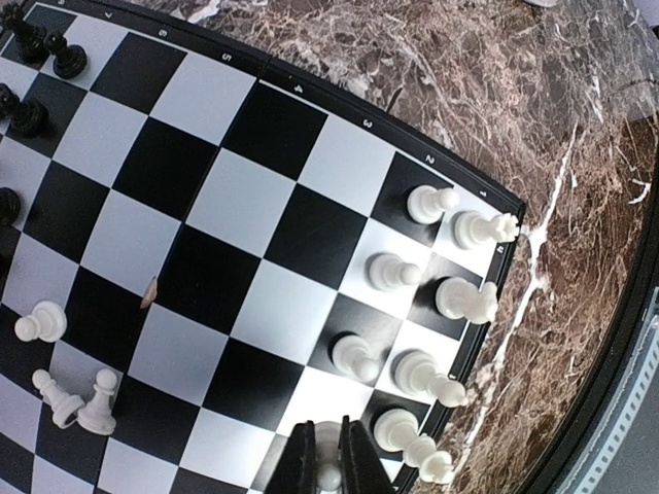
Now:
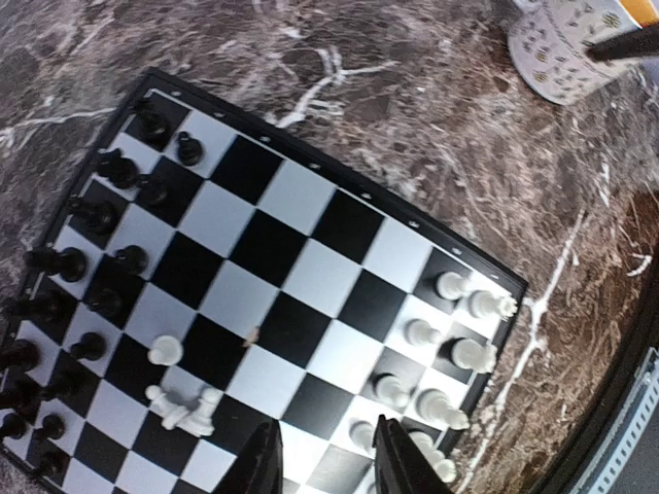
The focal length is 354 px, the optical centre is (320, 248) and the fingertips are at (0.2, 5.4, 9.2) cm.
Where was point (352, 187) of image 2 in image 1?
[279, 80]
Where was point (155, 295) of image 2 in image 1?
[31, 249]
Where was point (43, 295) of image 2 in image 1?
out of view
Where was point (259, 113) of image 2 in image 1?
[164, 12]
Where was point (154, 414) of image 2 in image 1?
[49, 407]
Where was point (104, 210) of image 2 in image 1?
out of view
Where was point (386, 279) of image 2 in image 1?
[335, 198]
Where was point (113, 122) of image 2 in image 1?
out of view
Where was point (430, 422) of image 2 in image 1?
[413, 395]
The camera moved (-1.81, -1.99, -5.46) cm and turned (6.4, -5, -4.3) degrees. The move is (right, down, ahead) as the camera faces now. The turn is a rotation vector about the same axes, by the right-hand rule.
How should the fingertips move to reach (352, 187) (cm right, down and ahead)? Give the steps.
Match in image 1: (279, 80)
Lens distortion: too large to triangulate
Depth ≈ 19.4 cm
Right of the camera = (x - centre x) × depth / focal length = (352 - 320) × 19.4 / 354 = 1.8 cm
Down from the camera = (y - centre y) × depth / focal length = (187 - 248) × 19.4 / 354 = -3.3 cm
Offset = (right, down, depth) - fingertips = (1.8, -3.3, 19.4) - (0.2, 5.4, 9.2) = (1.6, -8.7, 10.2) cm
Between the fingers? no
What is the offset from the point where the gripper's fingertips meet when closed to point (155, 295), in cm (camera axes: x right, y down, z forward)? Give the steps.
Match in image 1: (31, 249)
Lens distortion: too large to triangulate
Depth ≈ 17.2 cm
Right of the camera ≈ -8.7 cm
Down from the camera ≈ 2.5 cm
Offset = (right, down, depth) - fingertips = (-8.7, 2.5, 17.2) - (0.2, 5.4, 9.2) = (-8.9, -2.9, 8.0) cm
Between the fingers? no
